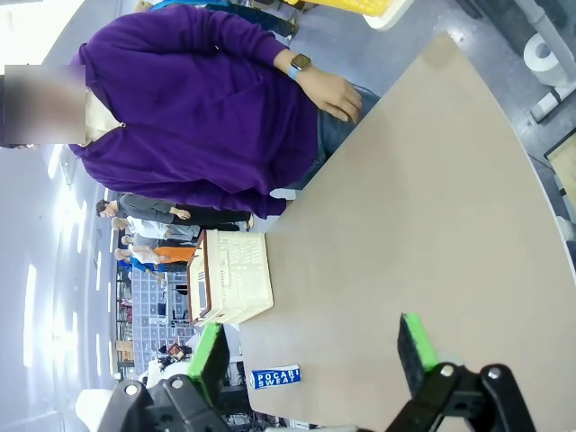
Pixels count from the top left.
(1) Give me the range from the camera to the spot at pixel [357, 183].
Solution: It's about 63.5 centimeters away.
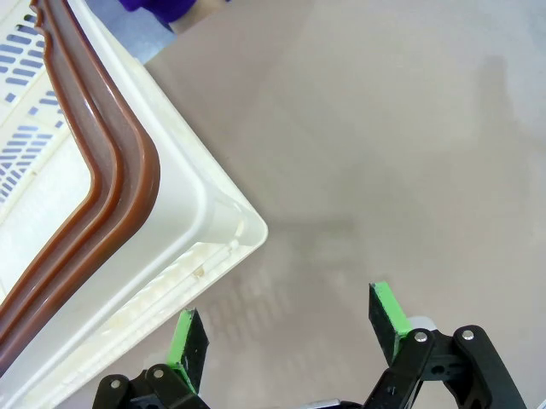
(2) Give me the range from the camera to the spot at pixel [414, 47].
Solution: It's about 26.5 centimeters away.
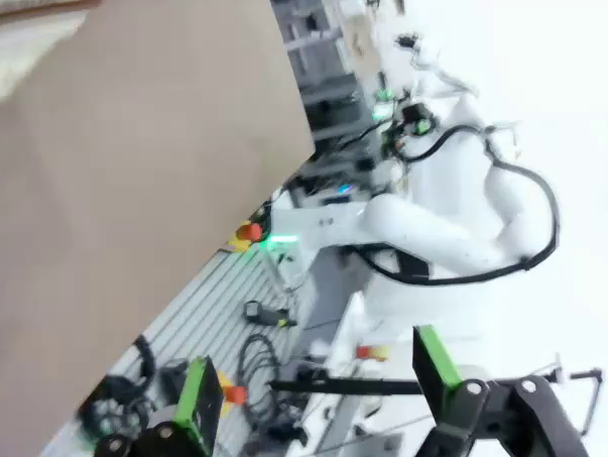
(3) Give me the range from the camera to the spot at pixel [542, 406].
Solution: It's about 7.5 centimeters away.
